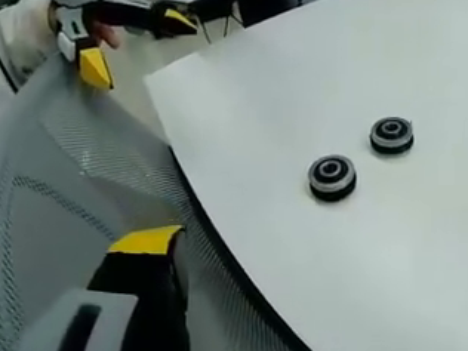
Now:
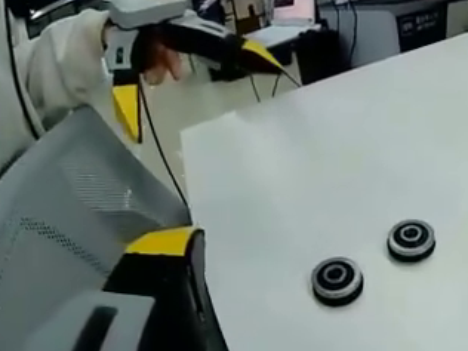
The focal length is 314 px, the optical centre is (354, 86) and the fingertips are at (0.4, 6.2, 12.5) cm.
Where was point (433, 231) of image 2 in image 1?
[410, 125]
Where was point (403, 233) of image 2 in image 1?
[385, 128]
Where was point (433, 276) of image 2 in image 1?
[417, 166]
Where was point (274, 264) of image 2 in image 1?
[267, 173]
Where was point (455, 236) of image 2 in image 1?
[429, 131]
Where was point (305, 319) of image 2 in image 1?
[306, 216]
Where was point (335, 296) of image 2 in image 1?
[332, 190]
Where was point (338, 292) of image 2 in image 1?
[335, 185]
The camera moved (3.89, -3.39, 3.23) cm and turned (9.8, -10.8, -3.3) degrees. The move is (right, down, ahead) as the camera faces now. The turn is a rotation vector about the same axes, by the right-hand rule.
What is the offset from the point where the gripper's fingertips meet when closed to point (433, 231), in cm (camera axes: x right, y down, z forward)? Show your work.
Same point in image 1: (410, 125)
Lens distortion: too large to triangulate
Depth by eye ≈ 25.4 cm
Right of the camera ≈ 7.0 cm
Down from the camera ≈ 13.1 cm
Offset = (right, down, depth) - fingertips = (7.0, 13.1, 25.4) - (0.4, 6.2, 12.5) = (6.6, 6.9, 12.9) cm
If I closed now, would that point be between the fingertips? no
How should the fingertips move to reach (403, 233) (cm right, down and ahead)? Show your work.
Same point in image 1: (385, 128)
Lens distortion: too large to triangulate
Depth by eye ≈ 25.7 cm
Right of the camera ≈ 4.4 cm
Down from the camera ≈ 13.2 cm
Offset = (right, down, depth) - fingertips = (4.4, 13.2, 25.7) - (0.4, 6.2, 12.5) = (4.0, 7.0, 13.2) cm
If I closed now, would that point be between the fingertips? no
